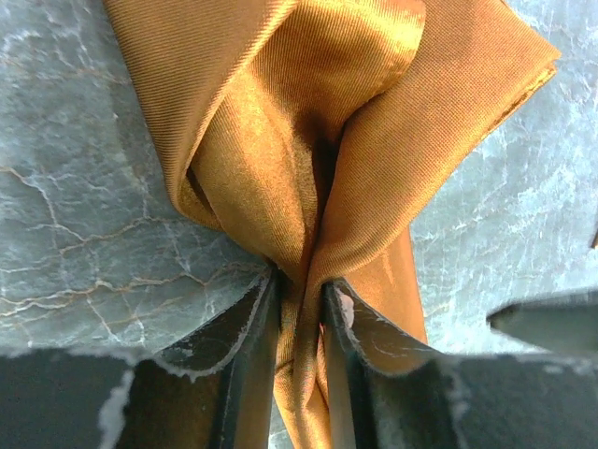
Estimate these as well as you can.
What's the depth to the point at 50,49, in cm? 9.6 cm.
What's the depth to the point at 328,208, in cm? 13.2 cm.
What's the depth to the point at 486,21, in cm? 11.5 cm.
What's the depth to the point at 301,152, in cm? 13.1 cm.
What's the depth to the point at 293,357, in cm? 14.2 cm.
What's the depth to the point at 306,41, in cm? 10.8 cm.
